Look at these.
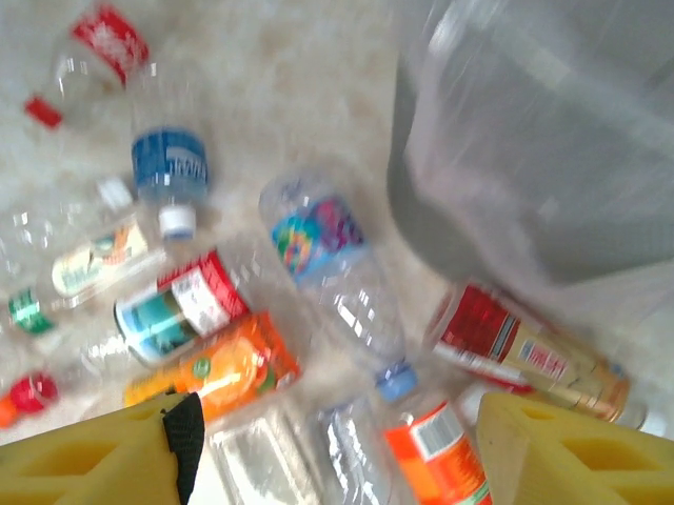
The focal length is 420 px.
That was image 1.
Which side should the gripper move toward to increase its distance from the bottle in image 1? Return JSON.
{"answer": "right"}
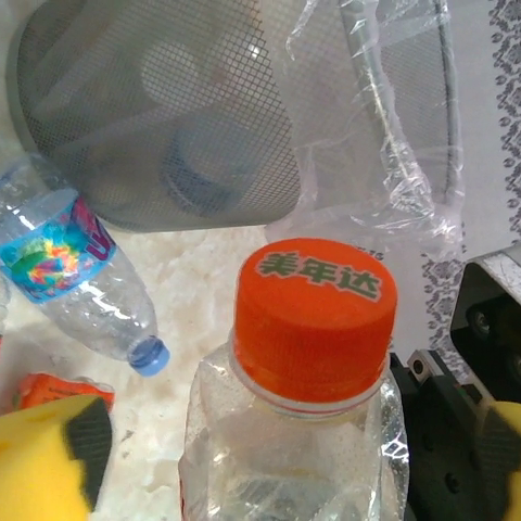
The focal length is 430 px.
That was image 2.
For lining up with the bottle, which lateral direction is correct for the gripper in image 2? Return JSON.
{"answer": "left"}
